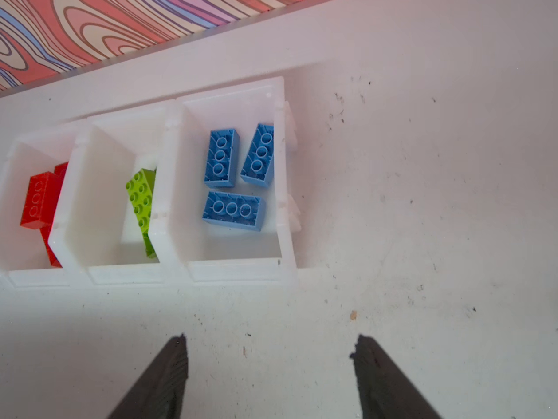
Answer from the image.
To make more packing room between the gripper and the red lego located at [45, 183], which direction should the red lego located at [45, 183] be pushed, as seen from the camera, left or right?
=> left
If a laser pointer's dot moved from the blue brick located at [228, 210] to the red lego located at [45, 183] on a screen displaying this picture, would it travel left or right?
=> left
